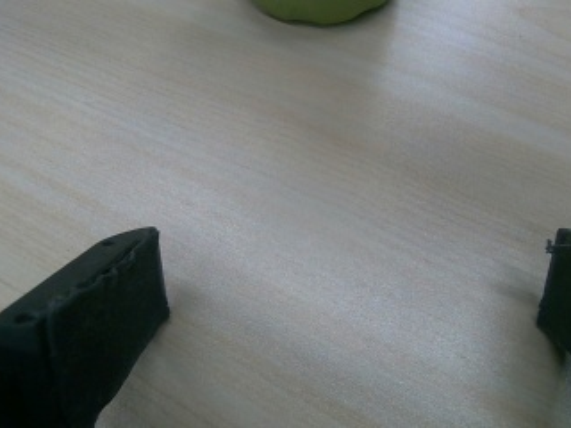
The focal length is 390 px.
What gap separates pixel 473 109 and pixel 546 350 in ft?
0.250

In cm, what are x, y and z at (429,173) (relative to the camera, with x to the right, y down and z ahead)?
(4.4, -1.2, 11.5)

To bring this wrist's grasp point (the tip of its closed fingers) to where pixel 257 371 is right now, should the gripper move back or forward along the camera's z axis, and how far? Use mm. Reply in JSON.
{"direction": "back", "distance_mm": 17}

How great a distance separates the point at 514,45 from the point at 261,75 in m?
0.093

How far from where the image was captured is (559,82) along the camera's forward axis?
126 mm

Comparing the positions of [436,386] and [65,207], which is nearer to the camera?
[436,386]

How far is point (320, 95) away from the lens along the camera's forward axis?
0.131 meters

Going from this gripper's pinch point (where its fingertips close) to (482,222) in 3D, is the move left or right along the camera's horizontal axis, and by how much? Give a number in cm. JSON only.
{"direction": "right", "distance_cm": 3.9}

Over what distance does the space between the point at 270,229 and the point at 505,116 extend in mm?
85

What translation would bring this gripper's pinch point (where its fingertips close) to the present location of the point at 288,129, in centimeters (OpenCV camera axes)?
(-1.6, -3.4, 1.4)

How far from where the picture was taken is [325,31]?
144 mm

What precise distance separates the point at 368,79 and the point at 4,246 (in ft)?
0.401

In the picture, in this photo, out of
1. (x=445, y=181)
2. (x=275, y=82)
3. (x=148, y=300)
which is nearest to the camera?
(x=148, y=300)

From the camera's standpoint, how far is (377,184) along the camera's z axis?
11.4 centimetres

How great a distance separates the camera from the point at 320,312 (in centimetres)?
9.9

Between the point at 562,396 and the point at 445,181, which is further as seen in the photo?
the point at 445,181

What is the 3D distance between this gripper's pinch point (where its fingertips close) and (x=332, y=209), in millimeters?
9

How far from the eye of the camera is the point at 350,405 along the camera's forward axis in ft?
0.292

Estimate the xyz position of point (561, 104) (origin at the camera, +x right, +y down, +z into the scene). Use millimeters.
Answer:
(92, -37, 122)

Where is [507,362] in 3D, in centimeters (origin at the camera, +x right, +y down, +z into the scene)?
(5.4, 3.6, 9.0)

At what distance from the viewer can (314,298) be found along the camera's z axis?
0.331 feet

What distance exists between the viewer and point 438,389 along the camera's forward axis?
89mm

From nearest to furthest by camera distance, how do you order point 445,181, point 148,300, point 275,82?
point 148,300 < point 445,181 < point 275,82

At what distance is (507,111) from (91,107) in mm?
139

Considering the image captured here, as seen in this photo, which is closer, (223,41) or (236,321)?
(236,321)

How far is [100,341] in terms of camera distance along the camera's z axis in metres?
0.068

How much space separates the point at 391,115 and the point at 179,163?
2.74 inches
